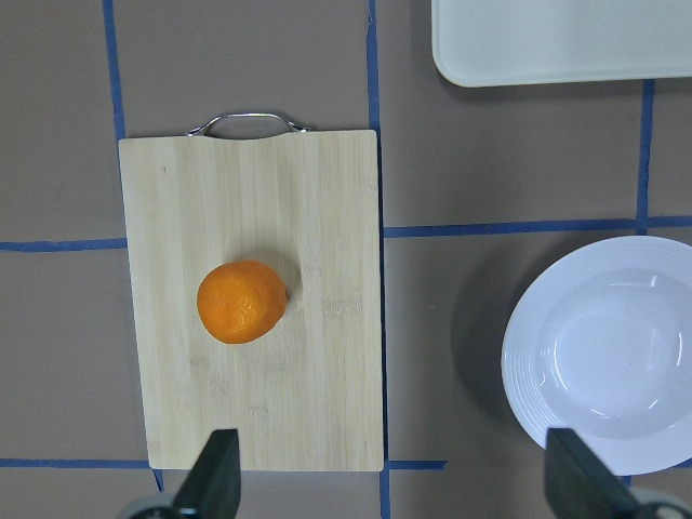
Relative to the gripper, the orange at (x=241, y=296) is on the left.
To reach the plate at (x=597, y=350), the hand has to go right.
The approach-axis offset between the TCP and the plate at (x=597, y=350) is 31.2cm.
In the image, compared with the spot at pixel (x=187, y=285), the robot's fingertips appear lower.
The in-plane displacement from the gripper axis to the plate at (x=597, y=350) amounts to 22.1cm to the right and 6.3cm down.
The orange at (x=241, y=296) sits 41.9cm from the camera.
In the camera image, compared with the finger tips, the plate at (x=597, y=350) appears higher.
